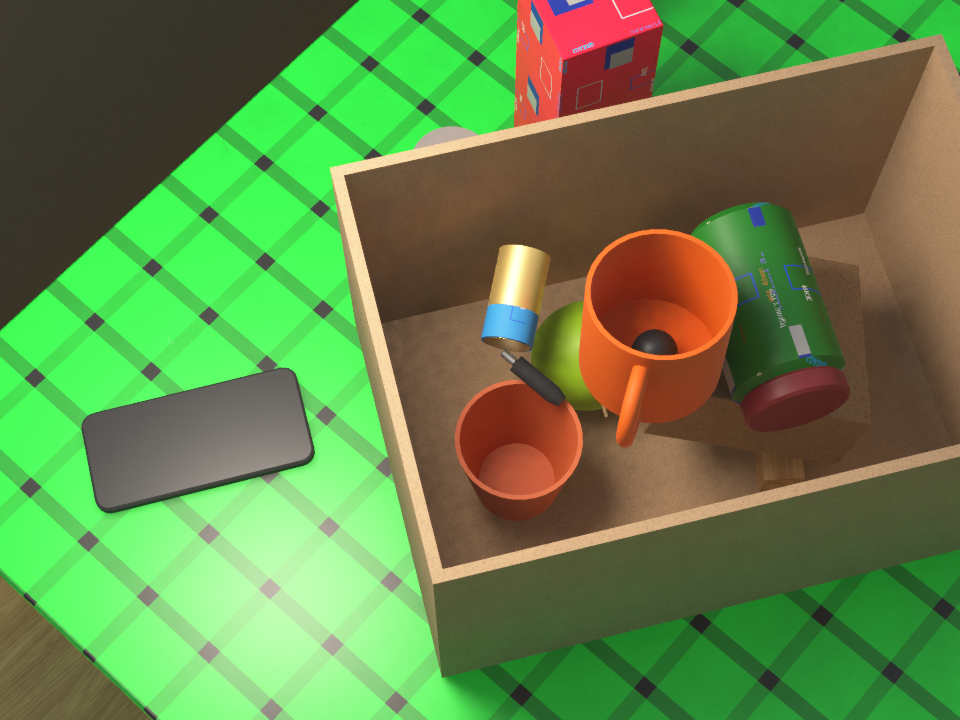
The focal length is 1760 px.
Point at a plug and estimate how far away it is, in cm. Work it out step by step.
Location: (534, 378)
Edges: (502, 351), (562, 401)
Size in the image = sqrt((562 - 502)^2 + (401 - 351)^2) = 78 px
Real size: about 4.9 cm
Depth = focal length * real size / size in the image = 1760 * 4.9 / 78 = 110.6 cm
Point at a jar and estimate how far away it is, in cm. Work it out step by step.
Location: (775, 321)
Edges: (731, 208), (803, 424)
Size in the image = sqrt((803 - 731)^2 + (424 - 208)^2) = 228 px
Real size: about 13.9 cm
Depth = focal length * real size / size in the image = 1760 * 13.9 / 228 = 107.3 cm
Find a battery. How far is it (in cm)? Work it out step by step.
Location: (516, 298)
Edges: (505, 348), (526, 246)
Size in the image = sqrt((526 - 505)^2 + (348 - 246)^2) = 104 px
Real size: about 6.5 cm
Depth = focal length * real size / size in the image = 1760 * 6.5 / 104 = 110.0 cm
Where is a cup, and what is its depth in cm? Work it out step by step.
Location: (517, 448)
Edges: (458, 421), (569, 476)
Size in the image = sqrt((569 - 458)^2 + (476 - 421)^2) = 124 px
Real size: about 8.2 cm
Depth = focal length * real size / size in the image = 1760 * 8.2 / 124 = 116.4 cm
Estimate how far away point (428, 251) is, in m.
1.149
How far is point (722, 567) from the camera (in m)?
1.056
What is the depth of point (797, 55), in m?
1.322
